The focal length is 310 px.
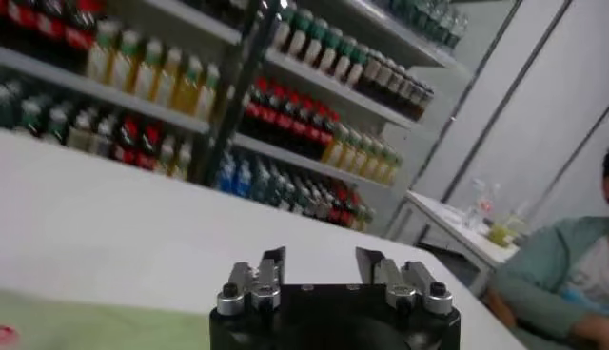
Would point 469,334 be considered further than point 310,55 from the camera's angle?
No

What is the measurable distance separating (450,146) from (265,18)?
1865 mm

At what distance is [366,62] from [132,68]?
926 millimetres

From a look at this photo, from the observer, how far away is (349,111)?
1760 millimetres

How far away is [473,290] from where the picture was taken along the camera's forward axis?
1114 millimetres

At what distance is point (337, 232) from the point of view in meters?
0.671

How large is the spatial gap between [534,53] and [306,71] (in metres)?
1.958

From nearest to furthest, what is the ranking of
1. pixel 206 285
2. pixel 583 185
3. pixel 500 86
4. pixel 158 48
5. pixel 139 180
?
pixel 206 285 → pixel 139 180 → pixel 158 48 → pixel 500 86 → pixel 583 185

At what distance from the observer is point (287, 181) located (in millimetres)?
1513

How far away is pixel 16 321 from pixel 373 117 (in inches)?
69.43

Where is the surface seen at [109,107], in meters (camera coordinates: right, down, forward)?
(-0.805, -0.298, 1.287)

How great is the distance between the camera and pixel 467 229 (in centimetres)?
132.1

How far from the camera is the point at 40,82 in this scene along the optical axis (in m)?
1.178

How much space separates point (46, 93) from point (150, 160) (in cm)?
45.3

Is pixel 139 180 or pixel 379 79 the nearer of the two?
pixel 139 180

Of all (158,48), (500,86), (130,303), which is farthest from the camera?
(500,86)

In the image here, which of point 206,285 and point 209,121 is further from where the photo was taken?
point 209,121

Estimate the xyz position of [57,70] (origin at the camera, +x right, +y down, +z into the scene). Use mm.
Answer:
(-782, -345, 984)

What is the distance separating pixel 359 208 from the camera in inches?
63.88

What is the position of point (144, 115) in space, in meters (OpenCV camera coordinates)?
(-0.657, -0.264, 1.278)

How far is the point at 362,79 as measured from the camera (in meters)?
1.396

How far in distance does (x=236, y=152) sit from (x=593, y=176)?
3.388 meters

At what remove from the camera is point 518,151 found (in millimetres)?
2596
